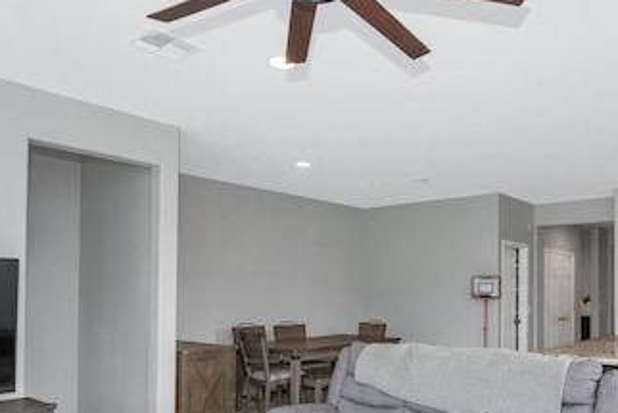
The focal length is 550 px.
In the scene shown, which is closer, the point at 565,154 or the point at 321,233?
the point at 565,154

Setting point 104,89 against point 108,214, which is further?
point 108,214

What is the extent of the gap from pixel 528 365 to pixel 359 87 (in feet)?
6.79

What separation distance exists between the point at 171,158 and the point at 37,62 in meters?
1.27

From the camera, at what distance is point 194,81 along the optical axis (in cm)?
386

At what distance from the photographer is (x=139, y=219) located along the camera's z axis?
4857mm

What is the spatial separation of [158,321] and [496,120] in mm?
3080

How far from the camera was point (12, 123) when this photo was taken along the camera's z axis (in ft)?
13.3

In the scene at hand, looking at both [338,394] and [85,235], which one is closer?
[338,394]

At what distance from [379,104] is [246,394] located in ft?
11.8

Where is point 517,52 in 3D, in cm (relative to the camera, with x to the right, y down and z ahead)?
(117, -85, 303)

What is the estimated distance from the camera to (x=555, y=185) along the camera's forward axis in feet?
21.0

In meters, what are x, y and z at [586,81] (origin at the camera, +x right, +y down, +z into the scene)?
(1.74, -0.78, 3.33)

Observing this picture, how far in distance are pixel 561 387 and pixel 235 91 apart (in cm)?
281

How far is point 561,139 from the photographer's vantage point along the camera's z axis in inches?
179

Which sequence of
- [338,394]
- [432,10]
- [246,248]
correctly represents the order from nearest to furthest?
1. [432,10]
2. [338,394]
3. [246,248]

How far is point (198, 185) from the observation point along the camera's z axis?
6623 mm

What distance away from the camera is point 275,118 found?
4.48m

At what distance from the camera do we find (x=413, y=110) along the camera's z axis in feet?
13.5

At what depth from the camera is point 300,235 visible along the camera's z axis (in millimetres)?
7577

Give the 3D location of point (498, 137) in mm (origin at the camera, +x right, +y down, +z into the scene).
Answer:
(1631, -587, 4612)

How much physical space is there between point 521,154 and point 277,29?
3.02 metres

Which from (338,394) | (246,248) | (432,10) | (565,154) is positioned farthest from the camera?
(246,248)
